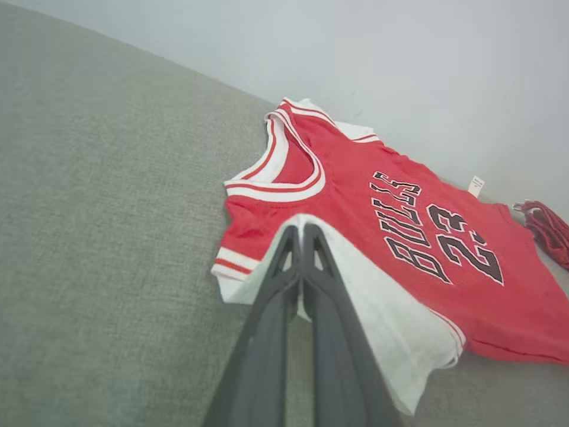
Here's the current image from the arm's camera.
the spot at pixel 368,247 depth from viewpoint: 0.236 metres
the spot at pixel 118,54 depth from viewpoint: 0.325 metres
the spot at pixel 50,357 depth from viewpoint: 0.120 metres
